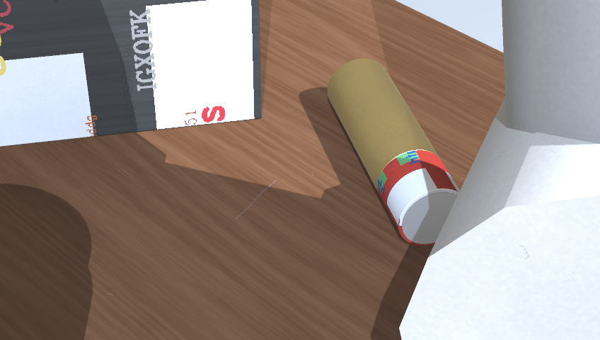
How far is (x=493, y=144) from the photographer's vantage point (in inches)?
6.81

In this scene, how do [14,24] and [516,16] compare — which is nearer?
[516,16]

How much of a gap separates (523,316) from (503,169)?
0.067ft

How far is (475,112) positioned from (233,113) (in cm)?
8.1

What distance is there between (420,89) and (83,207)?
12.4 cm

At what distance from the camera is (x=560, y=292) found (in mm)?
153

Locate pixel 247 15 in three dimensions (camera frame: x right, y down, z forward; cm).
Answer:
(-1.6, -4.8, 35.9)

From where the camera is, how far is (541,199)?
0.478ft

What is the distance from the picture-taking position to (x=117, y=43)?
1.170 feet

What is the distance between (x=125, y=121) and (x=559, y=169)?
0.797 ft

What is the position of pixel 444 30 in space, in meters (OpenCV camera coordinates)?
(0.054, -0.051, 0.430)

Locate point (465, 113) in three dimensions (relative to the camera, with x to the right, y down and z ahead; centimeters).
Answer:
(5.6, -1.9, 38.8)

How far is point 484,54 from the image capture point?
41.7cm

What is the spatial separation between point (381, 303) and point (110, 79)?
114mm

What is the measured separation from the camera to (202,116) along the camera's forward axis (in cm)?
38.0

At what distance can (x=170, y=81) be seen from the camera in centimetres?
36.9

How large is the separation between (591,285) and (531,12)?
0.119ft

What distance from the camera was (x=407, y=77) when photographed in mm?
405

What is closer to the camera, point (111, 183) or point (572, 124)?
point (572, 124)

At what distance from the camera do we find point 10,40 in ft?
1.146
